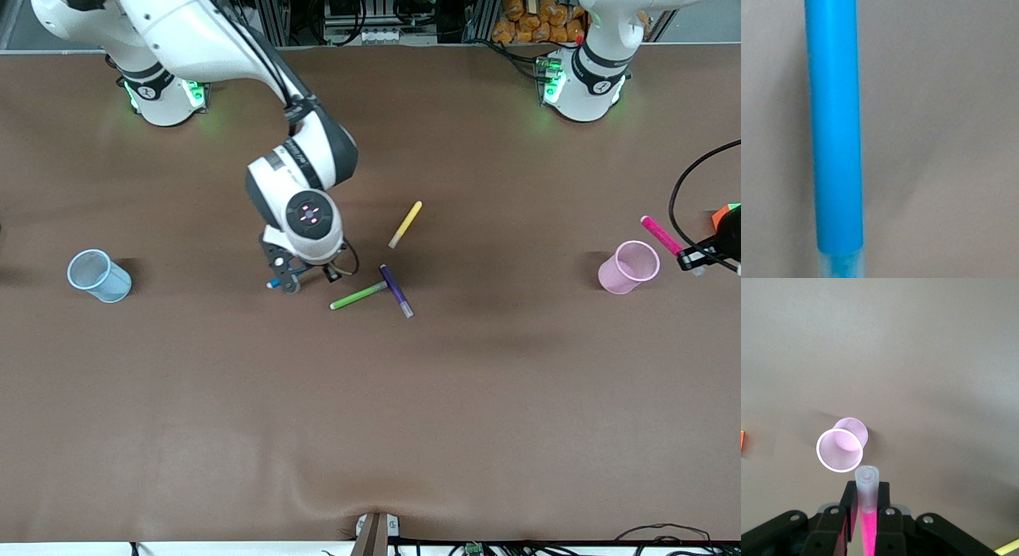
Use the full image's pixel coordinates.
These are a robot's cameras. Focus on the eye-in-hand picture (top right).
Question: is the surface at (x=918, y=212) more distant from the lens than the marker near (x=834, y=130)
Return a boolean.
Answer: True

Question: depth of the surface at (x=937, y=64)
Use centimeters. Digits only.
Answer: 22.6

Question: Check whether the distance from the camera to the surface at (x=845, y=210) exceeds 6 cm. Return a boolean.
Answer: True

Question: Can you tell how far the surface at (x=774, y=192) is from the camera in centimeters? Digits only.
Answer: 21.2

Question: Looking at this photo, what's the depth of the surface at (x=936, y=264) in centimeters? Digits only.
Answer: 23.8

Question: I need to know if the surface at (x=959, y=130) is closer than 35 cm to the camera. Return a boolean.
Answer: True

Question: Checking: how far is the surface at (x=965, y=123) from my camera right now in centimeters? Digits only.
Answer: 23.3

